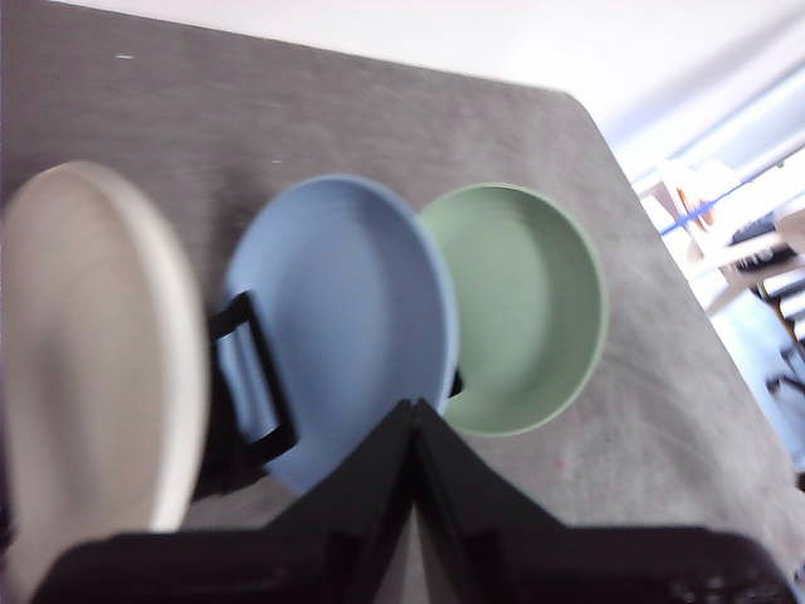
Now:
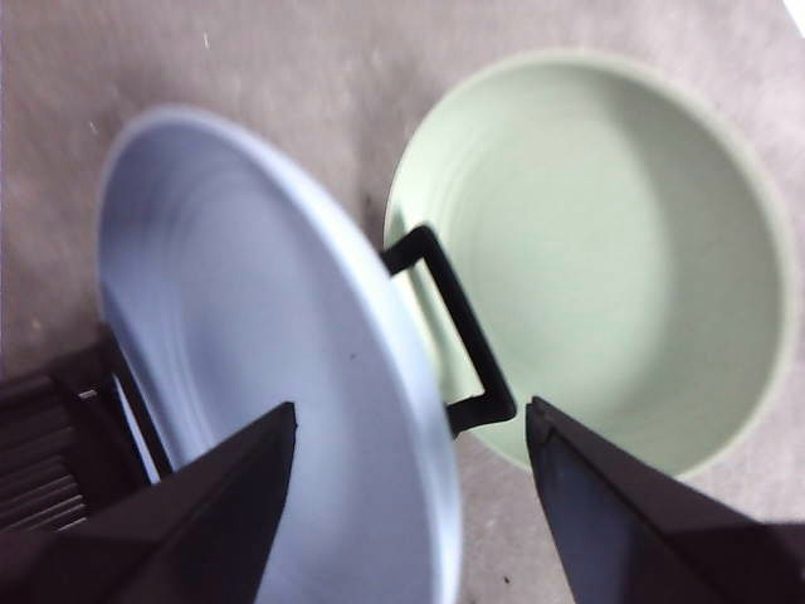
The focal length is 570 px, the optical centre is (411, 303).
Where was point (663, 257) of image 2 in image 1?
[550, 289]
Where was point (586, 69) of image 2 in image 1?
[511, 193]
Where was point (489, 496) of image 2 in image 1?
on the gripper
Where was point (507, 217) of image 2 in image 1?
[465, 271]
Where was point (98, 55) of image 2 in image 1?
[211, 159]
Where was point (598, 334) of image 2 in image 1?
[516, 336]
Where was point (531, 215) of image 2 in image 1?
[479, 270]
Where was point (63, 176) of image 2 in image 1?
[187, 223]
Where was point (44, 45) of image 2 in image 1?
[180, 147]
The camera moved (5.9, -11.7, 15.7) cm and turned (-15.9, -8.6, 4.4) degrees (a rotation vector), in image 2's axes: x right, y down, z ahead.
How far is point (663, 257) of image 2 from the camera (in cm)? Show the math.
Match in image 1: (550, 289)
Lens distortion: small
Corrected for the turn = (550, 289) rotated by (15.9, 8.6, -4.4) degrees = (647, 105)
Shift in y = 105 - 257 = -152 px
Pixels from centre = 105 - 303 = -198 px
Depth = (focal length × move down - pixels from centre × move ahead) / shift = (570 × (-11.7) - (-198) × 15.7) / (-152) = (-6669 - (-3108.6)) / (-152) = -3560.4 / (-152) = 23.4 cm
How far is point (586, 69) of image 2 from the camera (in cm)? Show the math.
Match in image 1: (511, 193)
Lens distortion: small
Corrected for the turn = (511, 193) rotated by (15.9, 8.6, -4.4) degrees = (602, -6)
Shift in y = -6 - 69 = -75 px
Pixels from centre = -6 - 303 = -309 px
Depth = (focal length × move down - pixels from centre × move ahead) / shift = (570 × (-11.7) - (-309) × 15.7) / (-75) = (-6669 - (-4851.3)) / (-75) = -1817.7 / (-75) = 24.2 cm
